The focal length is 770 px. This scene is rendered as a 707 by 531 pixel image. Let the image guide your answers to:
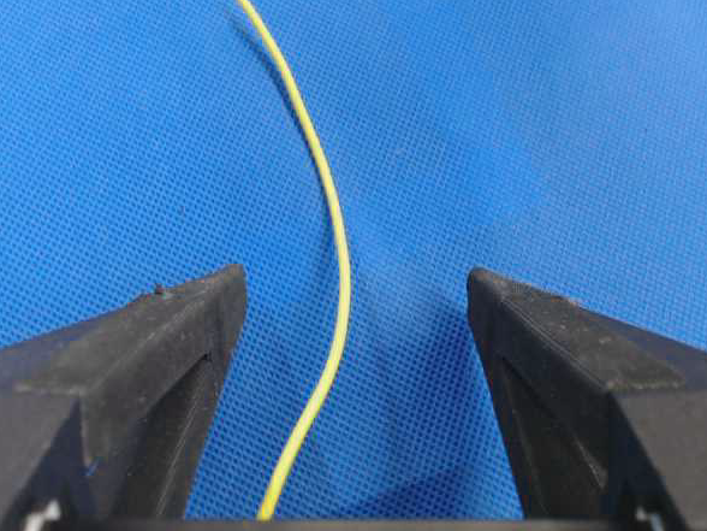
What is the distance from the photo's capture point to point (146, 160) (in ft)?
0.558

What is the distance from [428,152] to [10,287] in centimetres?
9.7

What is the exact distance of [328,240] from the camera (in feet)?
0.556

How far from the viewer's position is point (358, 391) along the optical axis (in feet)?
0.523

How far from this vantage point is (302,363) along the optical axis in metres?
0.159

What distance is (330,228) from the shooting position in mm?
170

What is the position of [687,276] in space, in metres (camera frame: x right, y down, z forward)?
(0.078, 0.003, 0.178)

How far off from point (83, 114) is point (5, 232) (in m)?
0.032

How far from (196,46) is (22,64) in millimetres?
40

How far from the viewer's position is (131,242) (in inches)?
6.40

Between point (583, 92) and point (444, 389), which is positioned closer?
point (444, 389)

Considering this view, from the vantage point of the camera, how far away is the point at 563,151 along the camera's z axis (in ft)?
0.613

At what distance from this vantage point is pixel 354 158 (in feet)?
0.586

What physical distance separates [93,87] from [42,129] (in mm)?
15

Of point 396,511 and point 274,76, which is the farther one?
point 274,76

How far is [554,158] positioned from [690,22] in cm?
6.2

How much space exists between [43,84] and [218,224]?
0.053 meters

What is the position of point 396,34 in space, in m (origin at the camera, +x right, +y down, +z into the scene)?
(0.011, -0.058, 0.193)

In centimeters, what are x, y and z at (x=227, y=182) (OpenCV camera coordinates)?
(-2.8, -1.9, 17.1)

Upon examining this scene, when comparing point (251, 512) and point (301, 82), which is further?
point (301, 82)

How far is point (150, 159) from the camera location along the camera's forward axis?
0.170 m
